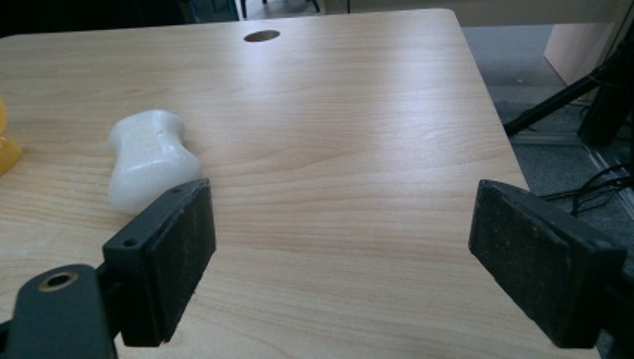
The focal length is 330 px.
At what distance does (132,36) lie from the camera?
0.544m

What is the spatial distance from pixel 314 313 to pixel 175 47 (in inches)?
17.74

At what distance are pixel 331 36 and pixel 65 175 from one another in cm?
31.3

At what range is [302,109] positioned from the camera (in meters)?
0.262

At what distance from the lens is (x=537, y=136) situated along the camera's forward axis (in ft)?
4.113

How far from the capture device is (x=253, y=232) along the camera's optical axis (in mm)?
167

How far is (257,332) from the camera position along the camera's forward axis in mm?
127

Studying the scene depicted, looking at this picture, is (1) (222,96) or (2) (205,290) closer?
(2) (205,290)

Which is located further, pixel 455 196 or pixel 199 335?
pixel 455 196

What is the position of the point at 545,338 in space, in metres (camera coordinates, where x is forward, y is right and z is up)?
(0.113, 0.080, -0.056)

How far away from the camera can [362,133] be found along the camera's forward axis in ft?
0.738

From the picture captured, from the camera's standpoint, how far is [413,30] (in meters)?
0.380

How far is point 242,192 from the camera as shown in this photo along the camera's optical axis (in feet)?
0.632

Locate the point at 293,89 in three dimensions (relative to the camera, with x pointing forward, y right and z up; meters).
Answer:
(0.296, -0.021, 0.082)

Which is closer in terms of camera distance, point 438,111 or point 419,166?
point 419,166

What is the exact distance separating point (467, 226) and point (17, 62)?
2.219ft

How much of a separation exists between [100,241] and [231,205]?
72 mm

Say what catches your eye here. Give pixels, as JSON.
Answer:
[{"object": "orange bowl", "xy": [5, 147]}]
